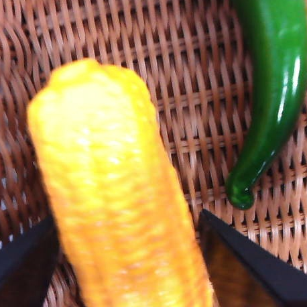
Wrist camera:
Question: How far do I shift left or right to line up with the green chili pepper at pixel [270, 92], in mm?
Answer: right by 54 mm

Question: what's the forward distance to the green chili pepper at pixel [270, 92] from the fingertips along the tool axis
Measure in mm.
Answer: 15 mm

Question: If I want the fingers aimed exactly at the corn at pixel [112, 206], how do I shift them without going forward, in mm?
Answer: left by 7 mm, up by 20 mm

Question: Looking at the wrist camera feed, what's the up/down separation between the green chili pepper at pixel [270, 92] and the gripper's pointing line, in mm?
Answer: up by 49 mm

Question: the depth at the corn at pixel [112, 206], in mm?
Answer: 94 mm

